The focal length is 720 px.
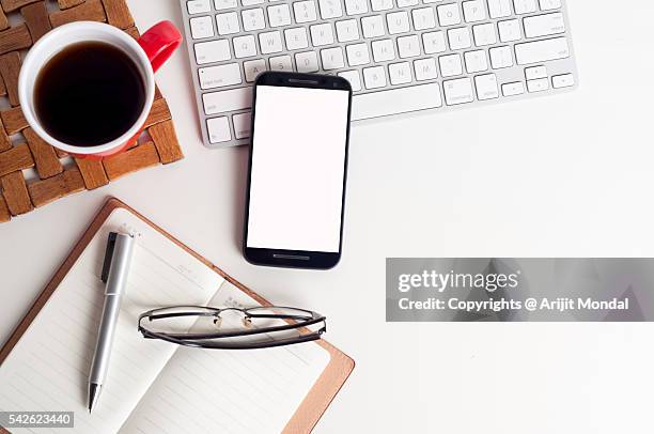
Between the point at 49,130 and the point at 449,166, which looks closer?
the point at 49,130

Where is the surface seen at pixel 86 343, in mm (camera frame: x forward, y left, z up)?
(707, 238, -125)

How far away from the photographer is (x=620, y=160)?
77 centimetres

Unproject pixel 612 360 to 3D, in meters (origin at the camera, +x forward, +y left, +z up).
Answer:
(0.76, -0.31, -0.15)

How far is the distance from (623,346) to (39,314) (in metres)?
0.60

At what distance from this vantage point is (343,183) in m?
0.73

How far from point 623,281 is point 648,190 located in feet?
0.34

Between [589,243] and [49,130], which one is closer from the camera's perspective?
[49,130]

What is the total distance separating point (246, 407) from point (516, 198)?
0.36 meters

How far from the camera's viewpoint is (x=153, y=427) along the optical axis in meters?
0.71

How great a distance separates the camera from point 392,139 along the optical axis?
751mm

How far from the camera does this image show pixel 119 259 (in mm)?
700

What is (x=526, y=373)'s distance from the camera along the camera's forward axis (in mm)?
759

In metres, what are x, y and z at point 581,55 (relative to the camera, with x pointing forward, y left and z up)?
(0.77, -0.28, 0.17)

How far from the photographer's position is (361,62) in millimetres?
731

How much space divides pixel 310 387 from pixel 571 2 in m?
0.49

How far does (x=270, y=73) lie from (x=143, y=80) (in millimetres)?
140

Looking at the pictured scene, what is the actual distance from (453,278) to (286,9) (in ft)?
1.08

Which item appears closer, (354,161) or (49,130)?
(49,130)

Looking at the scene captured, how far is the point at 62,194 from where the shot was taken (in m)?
0.71

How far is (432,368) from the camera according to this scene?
753 mm
